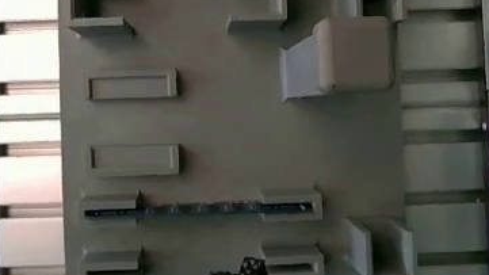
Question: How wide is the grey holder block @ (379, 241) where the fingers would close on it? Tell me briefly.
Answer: 1.5 in, roughly.

